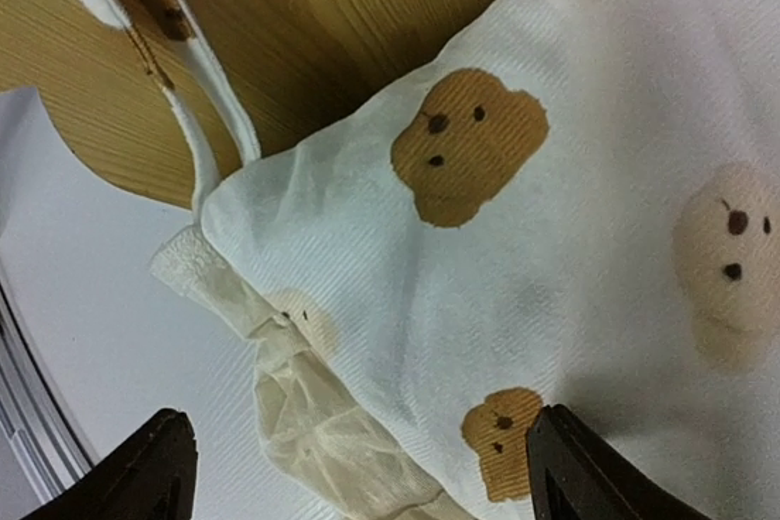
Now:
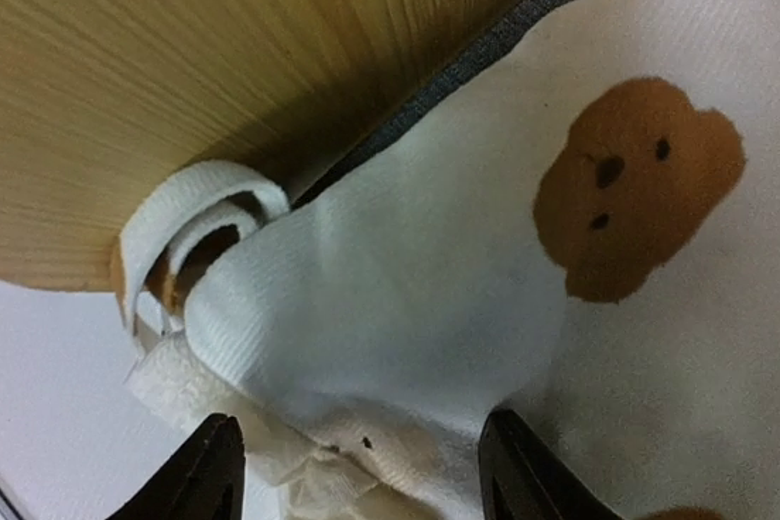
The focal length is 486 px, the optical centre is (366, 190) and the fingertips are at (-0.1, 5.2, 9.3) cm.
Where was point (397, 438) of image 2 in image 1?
[325, 320]
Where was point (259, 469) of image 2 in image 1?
[235, 323]
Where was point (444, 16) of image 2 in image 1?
[409, 29]
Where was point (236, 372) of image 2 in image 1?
[229, 251]
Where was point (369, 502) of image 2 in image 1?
[303, 366]
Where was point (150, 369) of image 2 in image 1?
[171, 249]
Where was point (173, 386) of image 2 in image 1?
[186, 260]
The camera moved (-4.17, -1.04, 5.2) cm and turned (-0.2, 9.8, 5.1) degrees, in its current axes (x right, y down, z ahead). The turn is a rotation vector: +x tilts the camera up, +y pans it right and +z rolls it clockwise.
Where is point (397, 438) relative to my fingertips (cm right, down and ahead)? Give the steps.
Same point in image 1: (325, 320)
Lens distortion: noticeable, but triangulation still works here
Corrected for the turn = (325, 320) rotated by (0.2, -9.8, -5.1) degrees = (252, 329)
Shift in x = 252 - 397 = -145 px
Pixels from centre = 252 - 366 = -114 px
Depth = (focal length * move right - pixels from centre * move ahead) / shift = (486 * (-4.17) - (-114) * 5.2) / (-145) = (-2026.62 - (-592.8)) / (-145) = -1433.82 / (-145) = 9.9 cm
Right of the camera ~ 0.7 cm
Down from the camera ~ 5.6 cm
Offset = (right, down, depth) - fingertips = (0.7, 5.6, 9.9) - (-0.1, 5.2, 9.3) = (0.8, 0.4, 0.6) cm
Between the fingers? yes
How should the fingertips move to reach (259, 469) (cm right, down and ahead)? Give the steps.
Same point in image 1: (235, 323)
Lens distortion: too large to triangulate
Depth ~ 9.8 cm
Right of the camera ~ -2.5 cm
Down from the camera ~ 6.5 cm
Offset = (right, down, depth) - fingertips = (-2.5, 6.5, 9.8) - (-0.1, 5.2, 9.3) = (-2.4, 1.3, 0.5) cm
Between the fingers? maybe
